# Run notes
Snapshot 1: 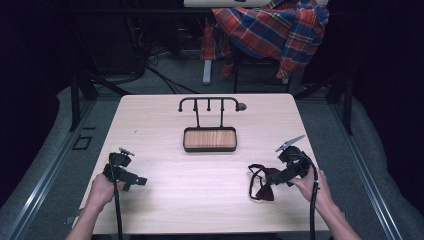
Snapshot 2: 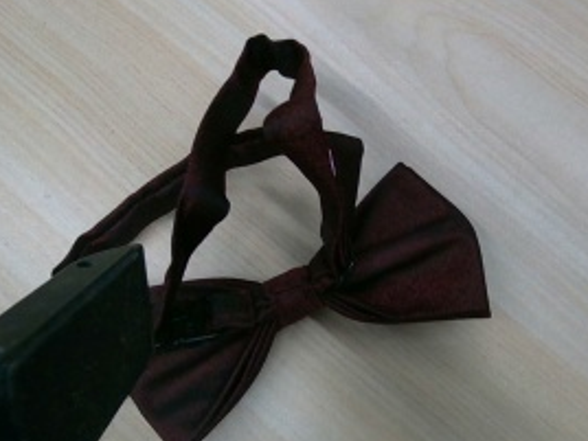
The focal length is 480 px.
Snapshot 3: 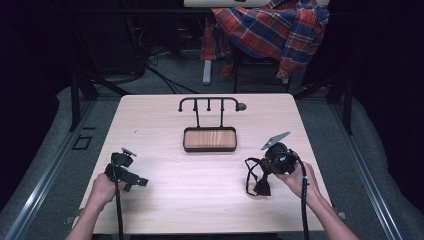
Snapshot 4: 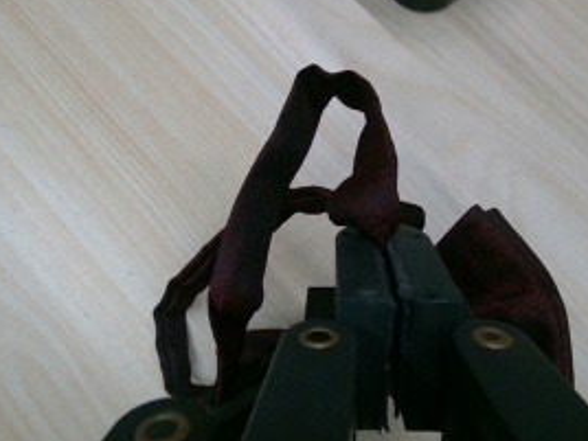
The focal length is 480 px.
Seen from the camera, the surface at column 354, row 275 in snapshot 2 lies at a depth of 14.8 centimetres.
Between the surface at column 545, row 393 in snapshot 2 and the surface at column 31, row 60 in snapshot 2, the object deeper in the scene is the surface at column 31, row 60 in snapshot 2.
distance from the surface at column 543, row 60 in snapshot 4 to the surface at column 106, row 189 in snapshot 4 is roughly 19.8 centimetres
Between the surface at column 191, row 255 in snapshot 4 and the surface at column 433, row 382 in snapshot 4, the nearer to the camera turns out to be the surface at column 433, row 382 in snapshot 4.
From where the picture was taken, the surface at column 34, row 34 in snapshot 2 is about 19.9 centimetres away.
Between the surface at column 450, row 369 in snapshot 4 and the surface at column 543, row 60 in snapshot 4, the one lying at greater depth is the surface at column 543, row 60 in snapshot 4.
